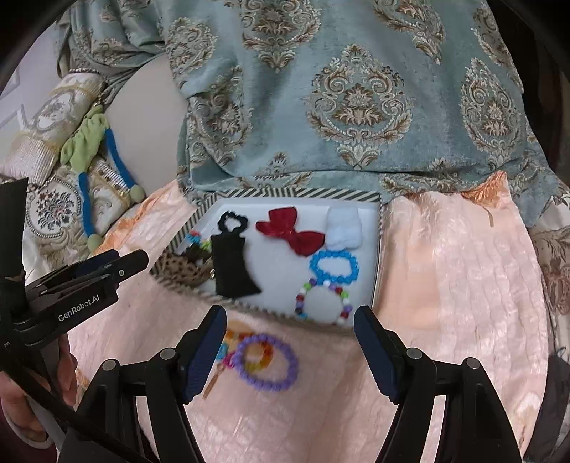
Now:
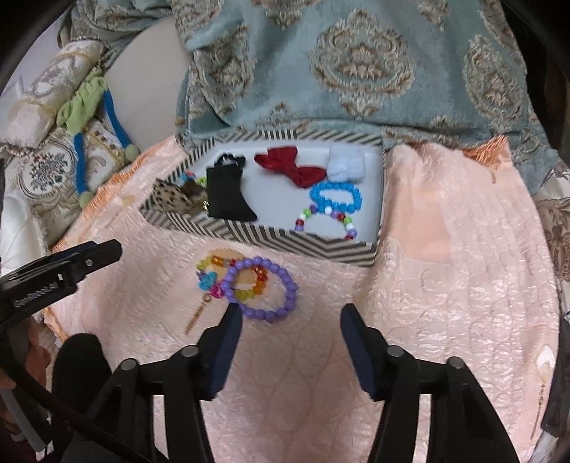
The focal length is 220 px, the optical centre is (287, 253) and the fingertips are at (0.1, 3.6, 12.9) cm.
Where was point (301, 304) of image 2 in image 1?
[301, 376]
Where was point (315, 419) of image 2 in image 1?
out of view
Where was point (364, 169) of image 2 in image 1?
[361, 237]
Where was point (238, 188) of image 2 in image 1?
[241, 256]
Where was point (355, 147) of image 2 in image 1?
[352, 212]
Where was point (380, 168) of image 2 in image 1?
[377, 230]
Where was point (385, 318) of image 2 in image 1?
[371, 393]
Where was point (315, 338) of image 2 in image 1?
[313, 406]
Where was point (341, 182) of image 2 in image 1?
[339, 251]
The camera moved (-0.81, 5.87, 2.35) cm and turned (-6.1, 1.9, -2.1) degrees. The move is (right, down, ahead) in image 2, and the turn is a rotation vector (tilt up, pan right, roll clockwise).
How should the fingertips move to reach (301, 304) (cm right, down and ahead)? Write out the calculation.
Same point in image 1: (301, 376)
Lens distortion: too large to triangulate
Estimated depth ≈ 18.4 cm
Right of the camera = (x − centre x) × depth / focal length = (301 − 287) × 18.4 / 220 = 1.2 cm
Down from the camera = (y − centre y) × depth / focal length = (304 − 253) × 18.4 / 220 = 4.3 cm
From the fingertips = (right, down, depth) − fingertips = (1.2, 4.3, 18.4) − (0.1, 3.6, 12.9) = (1.1, 0.7, 5.5) cm
Between the fingers? no
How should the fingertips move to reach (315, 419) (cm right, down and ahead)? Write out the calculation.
Same point in image 1: out of view, so can't triangulate
Estimated depth ≈ 11.8 cm
Right of the camera ≈ 2.0 cm
Down from the camera ≈ 11.4 cm
From the fingertips = (right, down, depth) − fingertips = (2.0, 11.4, 11.8) − (0.1, 3.6, 12.9) = (1.9, 7.8, -1.1) cm
Between the fingers? no
